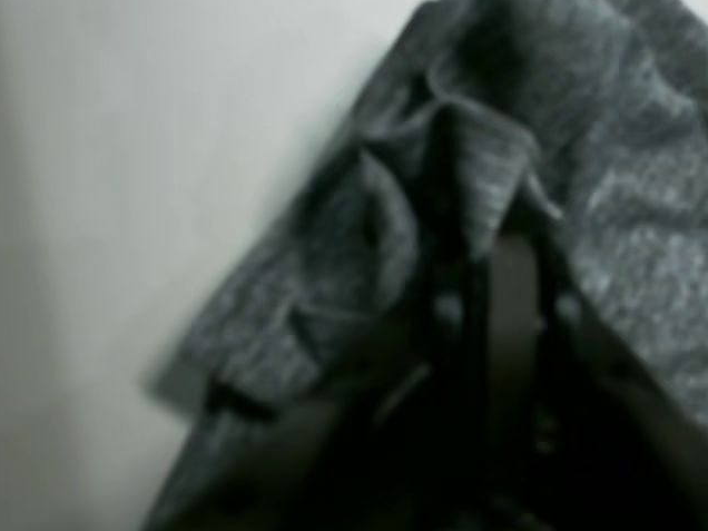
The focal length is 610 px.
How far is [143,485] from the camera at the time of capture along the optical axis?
4.89 inches

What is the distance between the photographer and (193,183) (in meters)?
0.131

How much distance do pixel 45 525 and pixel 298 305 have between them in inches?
2.43

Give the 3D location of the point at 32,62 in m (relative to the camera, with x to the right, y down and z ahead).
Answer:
(-0.058, -0.037, 0.133)

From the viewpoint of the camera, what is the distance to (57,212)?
0.129 meters

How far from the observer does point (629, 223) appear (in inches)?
4.92

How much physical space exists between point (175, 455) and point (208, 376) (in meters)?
0.017

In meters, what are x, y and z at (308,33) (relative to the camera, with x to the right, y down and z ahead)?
(-0.008, -0.048, 0.135)

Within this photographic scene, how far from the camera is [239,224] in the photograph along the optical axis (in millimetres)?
130

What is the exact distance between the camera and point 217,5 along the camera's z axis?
135 millimetres

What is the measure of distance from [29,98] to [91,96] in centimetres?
1.1

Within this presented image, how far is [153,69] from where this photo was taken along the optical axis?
0.133m

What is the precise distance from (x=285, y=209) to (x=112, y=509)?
0.066 meters

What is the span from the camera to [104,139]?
131 mm

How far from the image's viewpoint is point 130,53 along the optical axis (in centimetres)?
13.3

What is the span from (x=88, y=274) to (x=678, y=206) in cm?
12.3

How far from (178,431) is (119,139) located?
0.188ft

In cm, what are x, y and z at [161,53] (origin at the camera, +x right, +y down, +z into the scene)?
(-3.6, -4.1, 13.3)
